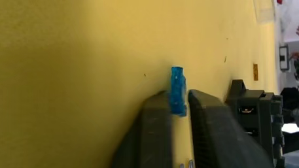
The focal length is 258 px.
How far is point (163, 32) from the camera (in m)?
0.107
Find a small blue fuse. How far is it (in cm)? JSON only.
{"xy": [178, 91], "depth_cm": 9.7}
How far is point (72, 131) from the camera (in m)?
0.064
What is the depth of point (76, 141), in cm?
6.5
